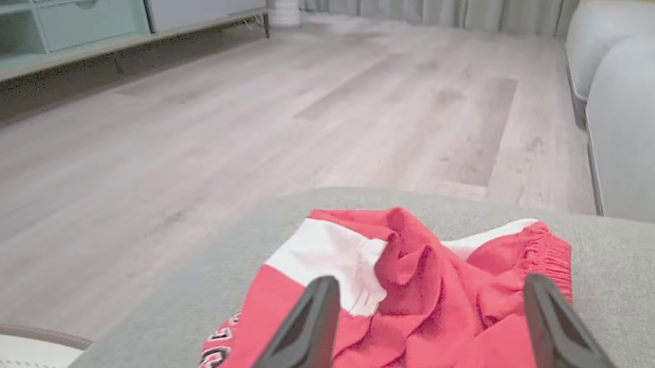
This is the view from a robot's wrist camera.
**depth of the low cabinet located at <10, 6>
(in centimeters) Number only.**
165.9

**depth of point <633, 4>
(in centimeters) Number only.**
193.2

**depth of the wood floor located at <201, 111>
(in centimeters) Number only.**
180.0

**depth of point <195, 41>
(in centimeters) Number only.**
286.2

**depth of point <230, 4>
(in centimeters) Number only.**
260.0

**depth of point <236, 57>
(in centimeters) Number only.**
255.7

